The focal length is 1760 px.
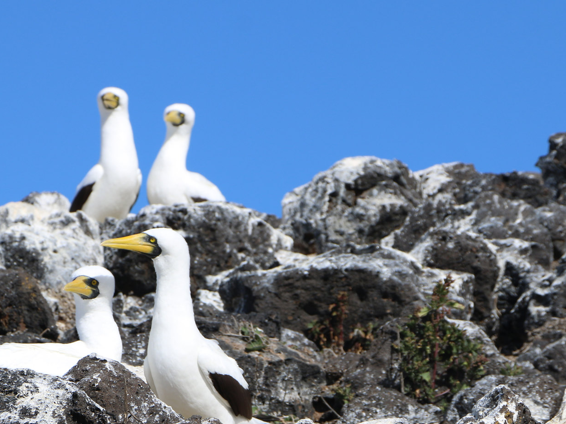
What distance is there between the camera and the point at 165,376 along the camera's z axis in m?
12.5

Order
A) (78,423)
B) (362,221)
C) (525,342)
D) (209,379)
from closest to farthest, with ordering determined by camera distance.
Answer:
(78,423), (209,379), (525,342), (362,221)

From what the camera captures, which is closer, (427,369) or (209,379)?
(209,379)

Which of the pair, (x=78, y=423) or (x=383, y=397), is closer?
(x=78, y=423)

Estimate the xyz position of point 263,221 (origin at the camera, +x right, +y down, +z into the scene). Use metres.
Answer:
(-0.27, 0.13, 24.05)

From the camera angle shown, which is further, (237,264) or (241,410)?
(237,264)

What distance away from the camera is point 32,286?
1832 cm

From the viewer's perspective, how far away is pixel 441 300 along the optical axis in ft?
53.1

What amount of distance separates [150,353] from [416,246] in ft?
32.6

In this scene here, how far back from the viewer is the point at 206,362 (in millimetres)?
12656

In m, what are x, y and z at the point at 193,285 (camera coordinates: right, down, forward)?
(-1.16, 0.96, 22.82)

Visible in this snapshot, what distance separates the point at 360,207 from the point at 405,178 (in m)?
1.57

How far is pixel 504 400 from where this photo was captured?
1004 centimetres

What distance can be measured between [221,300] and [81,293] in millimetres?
6347

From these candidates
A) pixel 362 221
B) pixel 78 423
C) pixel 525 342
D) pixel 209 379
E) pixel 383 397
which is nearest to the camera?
pixel 78 423

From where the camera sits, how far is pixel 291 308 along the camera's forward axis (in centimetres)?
1887

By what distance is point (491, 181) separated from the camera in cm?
3058

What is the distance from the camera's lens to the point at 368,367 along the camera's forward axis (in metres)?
16.4

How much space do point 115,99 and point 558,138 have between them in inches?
322

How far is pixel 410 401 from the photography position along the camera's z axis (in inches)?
600

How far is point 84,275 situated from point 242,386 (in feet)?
9.00

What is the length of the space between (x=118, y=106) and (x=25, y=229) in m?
6.61

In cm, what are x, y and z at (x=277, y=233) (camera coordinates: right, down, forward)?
(-8, 29, 2399)
